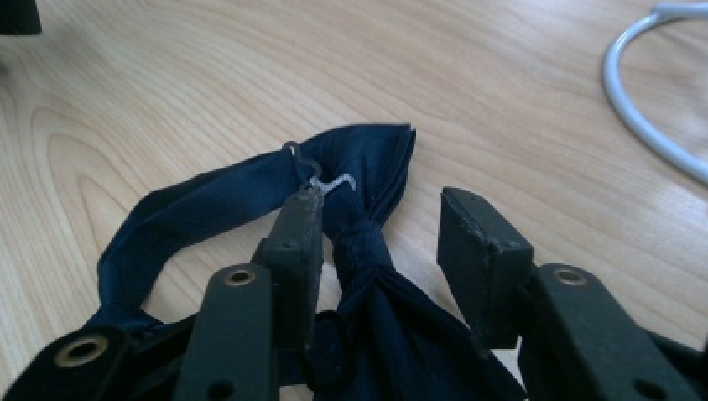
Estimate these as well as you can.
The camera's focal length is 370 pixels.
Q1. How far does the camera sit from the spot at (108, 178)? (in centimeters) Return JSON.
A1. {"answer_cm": 15.7}

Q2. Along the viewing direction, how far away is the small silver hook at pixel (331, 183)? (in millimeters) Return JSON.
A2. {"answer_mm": 122}

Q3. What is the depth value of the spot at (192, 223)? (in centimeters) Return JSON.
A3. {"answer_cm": 12.1}

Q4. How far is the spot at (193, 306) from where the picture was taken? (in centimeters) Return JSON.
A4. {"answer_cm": 11.8}

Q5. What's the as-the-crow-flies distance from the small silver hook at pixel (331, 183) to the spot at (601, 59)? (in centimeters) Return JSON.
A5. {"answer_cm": 14.9}

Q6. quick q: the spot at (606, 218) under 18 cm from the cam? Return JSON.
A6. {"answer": true}

